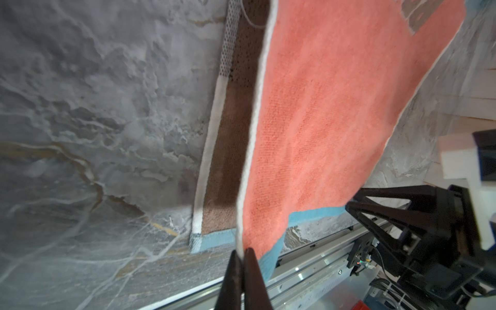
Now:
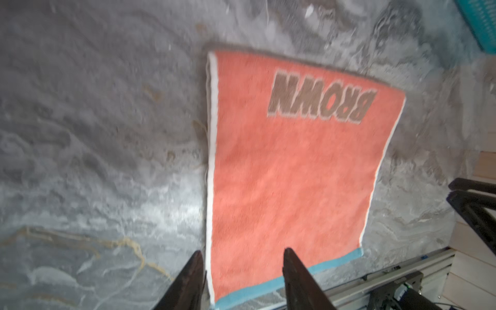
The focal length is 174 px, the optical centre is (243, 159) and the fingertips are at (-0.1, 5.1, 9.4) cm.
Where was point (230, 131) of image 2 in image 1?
out of view
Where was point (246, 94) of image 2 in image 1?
out of view
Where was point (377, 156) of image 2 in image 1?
[407, 94]
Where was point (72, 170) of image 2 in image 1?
out of view
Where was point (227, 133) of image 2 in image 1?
out of view
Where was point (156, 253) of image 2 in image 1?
[125, 180]
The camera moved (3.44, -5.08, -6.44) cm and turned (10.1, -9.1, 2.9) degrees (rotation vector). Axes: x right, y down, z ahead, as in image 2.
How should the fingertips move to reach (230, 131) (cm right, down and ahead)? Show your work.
Match in image 1: out of view, so can't triangulate
Estimated depth ≈ 15.6 cm
Right of the camera ≈ -1.2 cm
Down from the camera ≈ -2.3 cm
From the fingertips = (right, down, depth) - fingertips = (-1.2, -2.3, 15.6) - (-0.1, 5.1, 9.4) = (-1.1, -7.4, 6.2) cm
Would the fingertips close on that exact spot? no
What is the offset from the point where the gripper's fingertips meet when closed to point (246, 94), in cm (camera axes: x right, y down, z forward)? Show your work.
Match in image 1: out of view, so can't triangulate
Estimated depth ≈ 15.3 cm
Right of the camera ≈ 0.3 cm
Down from the camera ≈ -5.3 cm
From the fingertips = (right, down, depth) - fingertips = (0.3, -5.3, 15.3) - (-0.1, 5.1, 9.4) = (0.4, -10.4, 5.9) cm
Would the fingertips close on that exact spot? no
